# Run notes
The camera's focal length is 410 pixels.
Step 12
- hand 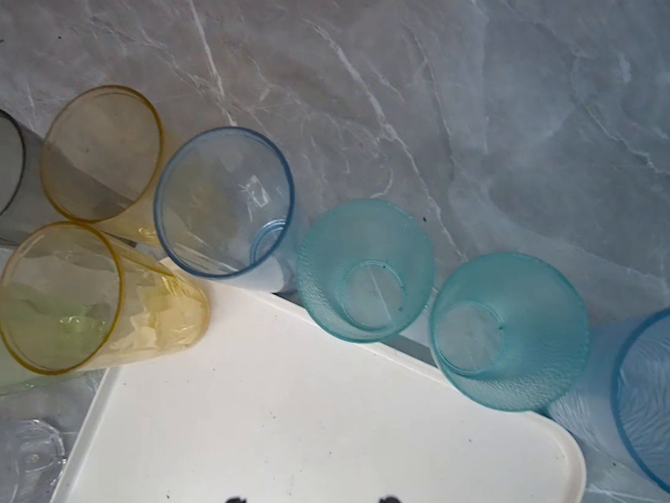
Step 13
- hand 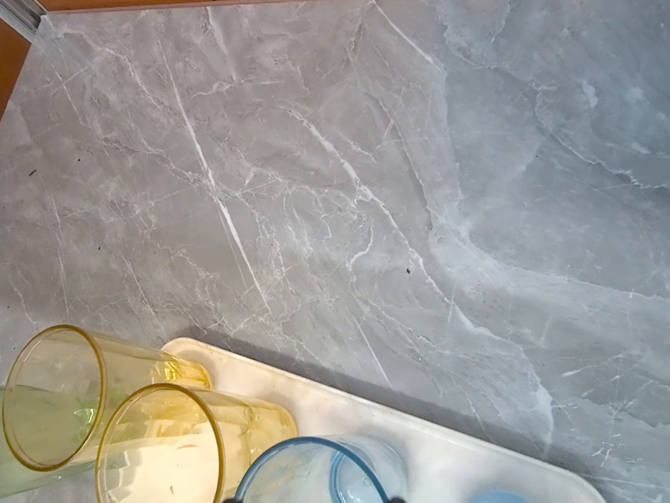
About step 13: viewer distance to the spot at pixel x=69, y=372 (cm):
25.5
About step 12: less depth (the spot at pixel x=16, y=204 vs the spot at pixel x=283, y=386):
spot at pixel x=16, y=204
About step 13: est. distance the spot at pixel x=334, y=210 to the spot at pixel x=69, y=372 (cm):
24.3
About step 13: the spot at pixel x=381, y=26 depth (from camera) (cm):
43.5
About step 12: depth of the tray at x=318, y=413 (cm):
32.9
